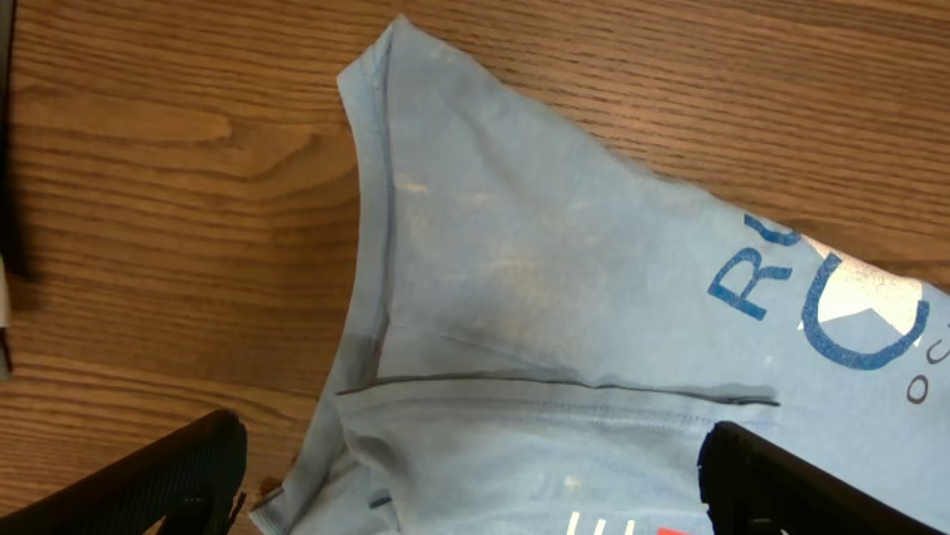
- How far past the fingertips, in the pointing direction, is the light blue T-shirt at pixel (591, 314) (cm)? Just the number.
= 11.4
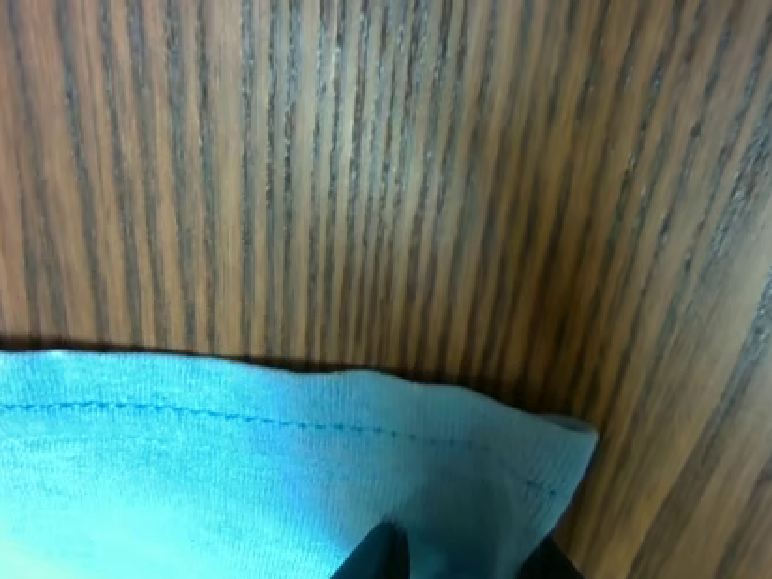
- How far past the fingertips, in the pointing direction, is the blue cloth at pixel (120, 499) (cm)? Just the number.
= 0.8
